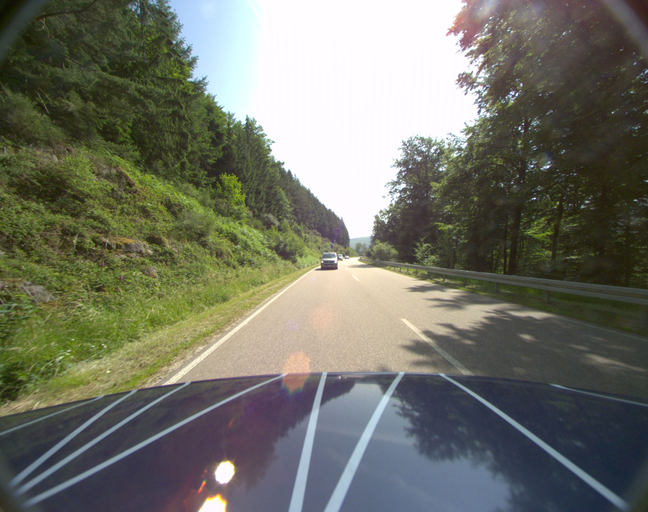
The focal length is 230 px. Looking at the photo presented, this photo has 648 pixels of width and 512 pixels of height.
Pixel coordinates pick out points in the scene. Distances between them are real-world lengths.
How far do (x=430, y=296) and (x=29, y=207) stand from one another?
14.6 meters

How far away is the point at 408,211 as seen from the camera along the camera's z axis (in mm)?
52965

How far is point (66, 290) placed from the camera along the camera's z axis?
597 cm

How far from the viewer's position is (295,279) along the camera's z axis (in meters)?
16.5

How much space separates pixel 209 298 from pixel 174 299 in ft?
3.85

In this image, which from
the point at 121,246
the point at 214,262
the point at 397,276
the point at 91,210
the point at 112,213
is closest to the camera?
the point at 121,246

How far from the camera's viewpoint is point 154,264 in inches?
402

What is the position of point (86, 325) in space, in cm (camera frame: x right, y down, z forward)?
(-464, 130, 442)

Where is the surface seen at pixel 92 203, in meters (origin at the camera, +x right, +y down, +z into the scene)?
(-10.78, -2.55, 10.55)

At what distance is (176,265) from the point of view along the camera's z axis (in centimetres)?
1111

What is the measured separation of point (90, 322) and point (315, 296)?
6.48m

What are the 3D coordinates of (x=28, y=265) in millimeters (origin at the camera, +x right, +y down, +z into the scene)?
(-8009, 190, 6141)

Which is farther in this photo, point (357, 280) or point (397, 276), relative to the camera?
point (397, 276)

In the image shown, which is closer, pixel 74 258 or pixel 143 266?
pixel 74 258

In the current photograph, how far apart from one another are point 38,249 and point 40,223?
116 cm

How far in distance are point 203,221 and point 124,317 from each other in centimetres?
1202

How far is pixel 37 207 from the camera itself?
8024 mm

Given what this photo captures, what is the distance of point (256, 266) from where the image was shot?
19817mm

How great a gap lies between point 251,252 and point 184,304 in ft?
48.3

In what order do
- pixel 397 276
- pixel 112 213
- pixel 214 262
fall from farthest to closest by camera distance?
pixel 397 276, pixel 214 262, pixel 112 213

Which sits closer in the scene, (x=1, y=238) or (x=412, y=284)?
(x=1, y=238)

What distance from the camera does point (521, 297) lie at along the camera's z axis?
7780 mm

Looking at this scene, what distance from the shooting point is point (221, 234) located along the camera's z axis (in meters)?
20.8
